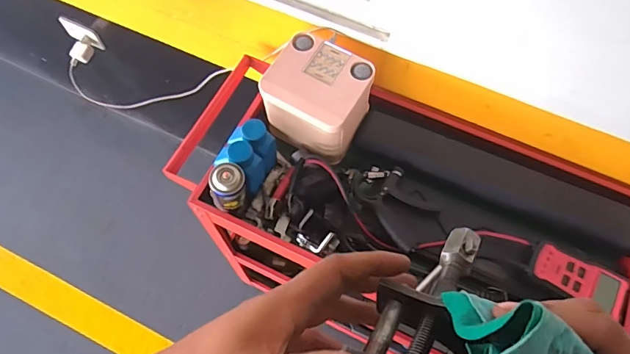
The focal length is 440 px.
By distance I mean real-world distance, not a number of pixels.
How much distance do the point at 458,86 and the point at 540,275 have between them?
32.9 centimetres

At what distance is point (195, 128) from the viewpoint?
781 mm

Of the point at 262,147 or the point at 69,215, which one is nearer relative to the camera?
the point at 262,147

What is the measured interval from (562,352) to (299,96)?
560mm

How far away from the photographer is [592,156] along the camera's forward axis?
723mm

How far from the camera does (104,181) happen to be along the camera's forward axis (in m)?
1.52

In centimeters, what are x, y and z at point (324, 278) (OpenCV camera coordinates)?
(0.5, 6.0, 25.9)

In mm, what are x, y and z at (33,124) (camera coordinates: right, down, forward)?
(-1033, -193, 1612)

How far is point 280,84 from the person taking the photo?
27.70 inches

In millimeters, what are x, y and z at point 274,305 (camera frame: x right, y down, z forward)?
(-23, 73, 249)

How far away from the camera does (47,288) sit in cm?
143.6

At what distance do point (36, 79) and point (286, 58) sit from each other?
53.71 inches

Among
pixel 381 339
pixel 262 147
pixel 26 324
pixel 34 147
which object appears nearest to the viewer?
pixel 381 339

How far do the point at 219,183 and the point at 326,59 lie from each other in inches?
10.40

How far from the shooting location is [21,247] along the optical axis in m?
1.47

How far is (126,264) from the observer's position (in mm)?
1422

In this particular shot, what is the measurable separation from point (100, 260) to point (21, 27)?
37.03 inches

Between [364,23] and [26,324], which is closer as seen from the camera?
[364,23]

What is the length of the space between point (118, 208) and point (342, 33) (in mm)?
1095

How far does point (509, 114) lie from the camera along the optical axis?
0.75m

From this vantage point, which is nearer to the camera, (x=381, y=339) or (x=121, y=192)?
(x=381, y=339)

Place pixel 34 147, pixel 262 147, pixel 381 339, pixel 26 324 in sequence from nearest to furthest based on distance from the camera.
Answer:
pixel 381 339 < pixel 262 147 < pixel 26 324 < pixel 34 147

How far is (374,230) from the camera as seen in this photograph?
755mm
